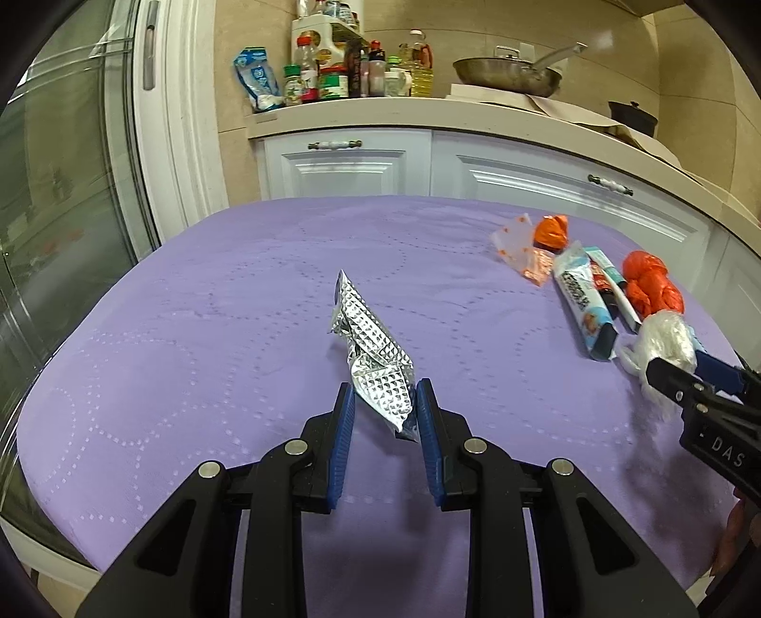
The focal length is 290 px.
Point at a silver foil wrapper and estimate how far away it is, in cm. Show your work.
Position in the image: (381, 368)
Edge pixels: (351, 377), (396, 342)
Span in the image = sqrt((396 - 351)^2 + (377 - 342)^2) = 57 px
True span: about 2.6 cm
Distance from the camera = focal length * true span / span in the image = 290 * 2.6 / 57 = 13.2 cm
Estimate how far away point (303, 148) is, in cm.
54.7
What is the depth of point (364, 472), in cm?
11.7
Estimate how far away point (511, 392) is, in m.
0.149
